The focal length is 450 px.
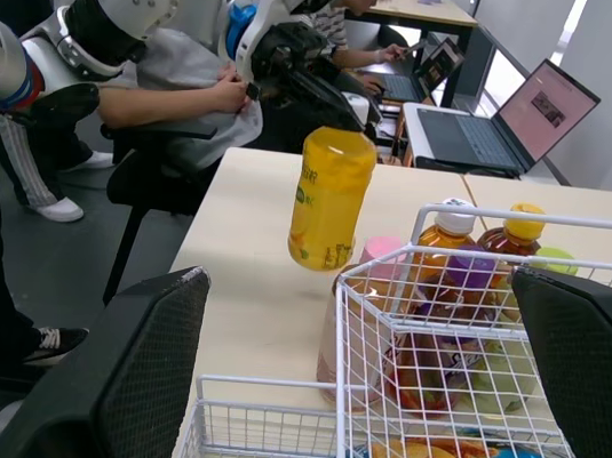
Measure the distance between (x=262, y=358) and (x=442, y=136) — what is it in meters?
0.830

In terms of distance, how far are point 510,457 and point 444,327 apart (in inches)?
3.44

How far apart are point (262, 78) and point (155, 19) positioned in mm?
96

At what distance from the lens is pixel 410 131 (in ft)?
3.566

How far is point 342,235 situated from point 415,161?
649 millimetres

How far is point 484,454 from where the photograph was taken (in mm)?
270

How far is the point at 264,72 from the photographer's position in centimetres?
37.0

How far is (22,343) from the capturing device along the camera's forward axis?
3.513 ft

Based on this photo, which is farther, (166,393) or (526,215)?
(526,215)

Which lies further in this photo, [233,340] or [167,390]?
[233,340]

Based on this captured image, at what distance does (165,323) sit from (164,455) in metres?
0.022

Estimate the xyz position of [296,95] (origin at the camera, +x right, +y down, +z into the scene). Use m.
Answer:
(-0.007, -0.108, 0.366)

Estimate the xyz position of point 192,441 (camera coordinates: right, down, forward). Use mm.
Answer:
(-81, 152, 319)

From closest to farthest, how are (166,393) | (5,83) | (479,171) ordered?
1. (166,393)
2. (5,83)
3. (479,171)

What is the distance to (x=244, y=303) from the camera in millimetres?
482

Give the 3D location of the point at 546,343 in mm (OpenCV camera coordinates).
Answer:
(48, 23, 87)

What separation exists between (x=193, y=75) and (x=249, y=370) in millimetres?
806

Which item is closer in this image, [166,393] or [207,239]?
[166,393]

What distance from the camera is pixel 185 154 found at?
1.011 meters

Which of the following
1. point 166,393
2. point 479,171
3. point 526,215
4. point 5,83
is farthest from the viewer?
point 479,171

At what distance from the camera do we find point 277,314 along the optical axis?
0.469 metres

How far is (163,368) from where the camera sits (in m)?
0.075

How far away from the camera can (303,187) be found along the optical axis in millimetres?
396
